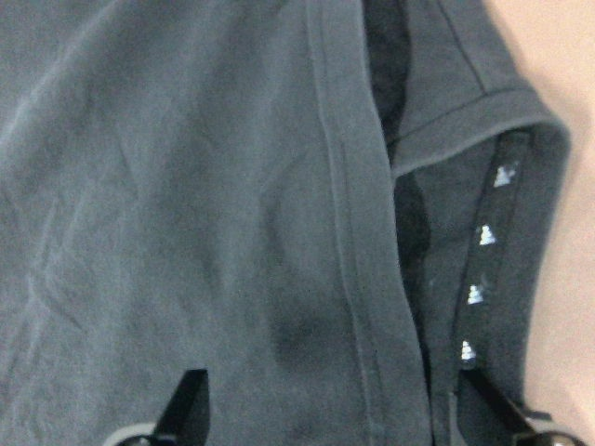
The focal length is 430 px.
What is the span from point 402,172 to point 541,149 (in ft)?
0.15

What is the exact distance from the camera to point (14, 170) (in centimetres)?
20.4

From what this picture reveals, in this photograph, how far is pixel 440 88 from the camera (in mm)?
159

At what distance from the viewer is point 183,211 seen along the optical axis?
0.19 metres

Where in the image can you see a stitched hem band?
(358, 232)

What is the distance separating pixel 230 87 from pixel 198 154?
34 millimetres

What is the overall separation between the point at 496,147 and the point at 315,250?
0.255ft

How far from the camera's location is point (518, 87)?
5.85 inches

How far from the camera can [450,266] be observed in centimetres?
15.7

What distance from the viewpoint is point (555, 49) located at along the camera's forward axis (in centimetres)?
15.5

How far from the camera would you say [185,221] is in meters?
0.19

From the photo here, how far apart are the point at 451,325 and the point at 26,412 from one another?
0.623 feet

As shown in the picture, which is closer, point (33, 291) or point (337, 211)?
point (337, 211)

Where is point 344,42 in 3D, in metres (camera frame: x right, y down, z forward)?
(0.018, -0.072, 0.172)

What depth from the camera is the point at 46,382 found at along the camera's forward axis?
7.71 inches

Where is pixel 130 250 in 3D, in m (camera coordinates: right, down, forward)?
(-0.075, 0.013, 0.193)

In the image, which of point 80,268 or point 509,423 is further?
point 80,268

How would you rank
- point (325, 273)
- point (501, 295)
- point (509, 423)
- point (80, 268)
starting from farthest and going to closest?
point (80, 268)
point (325, 273)
point (501, 295)
point (509, 423)
